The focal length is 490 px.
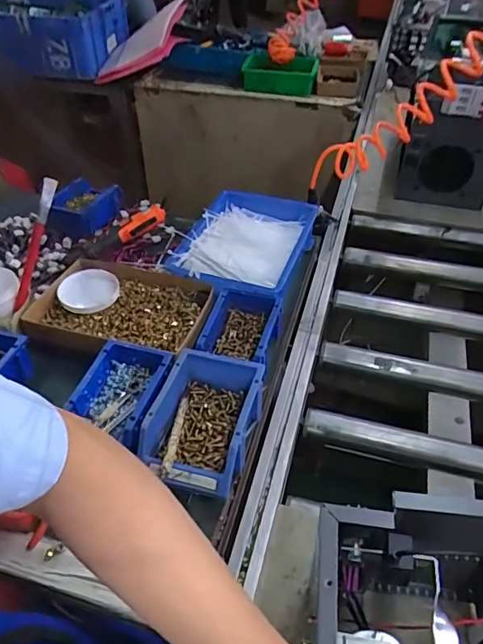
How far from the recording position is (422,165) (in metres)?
1.093

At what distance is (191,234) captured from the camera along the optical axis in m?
0.911

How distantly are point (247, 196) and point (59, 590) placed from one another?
0.760 meters

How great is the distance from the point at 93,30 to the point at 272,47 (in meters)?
0.611

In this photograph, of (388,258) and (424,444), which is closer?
(424,444)

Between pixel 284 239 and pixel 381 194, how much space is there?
1.112 ft

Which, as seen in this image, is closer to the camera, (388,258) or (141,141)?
(388,258)

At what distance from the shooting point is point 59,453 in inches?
11.70

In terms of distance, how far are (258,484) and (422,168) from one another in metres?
0.801

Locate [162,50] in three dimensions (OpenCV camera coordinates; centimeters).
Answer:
(-26.6, -90.9, 165.4)

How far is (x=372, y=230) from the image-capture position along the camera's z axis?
1.158 metres

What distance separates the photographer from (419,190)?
43.27 inches

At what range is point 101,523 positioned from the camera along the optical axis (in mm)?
294

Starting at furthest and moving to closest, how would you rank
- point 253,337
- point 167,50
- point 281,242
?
point 167,50 > point 281,242 > point 253,337

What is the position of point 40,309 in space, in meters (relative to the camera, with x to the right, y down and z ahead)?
(-0.334, -0.020, 0.815)

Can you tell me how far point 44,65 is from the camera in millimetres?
1786

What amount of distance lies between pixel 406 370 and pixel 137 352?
437mm

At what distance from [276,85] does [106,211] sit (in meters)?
0.809

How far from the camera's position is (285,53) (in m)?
1.746

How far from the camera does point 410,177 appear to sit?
1078 mm

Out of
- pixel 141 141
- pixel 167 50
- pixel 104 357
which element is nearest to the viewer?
pixel 104 357

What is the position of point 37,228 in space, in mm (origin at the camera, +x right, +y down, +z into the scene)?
(-307, -141, 743)
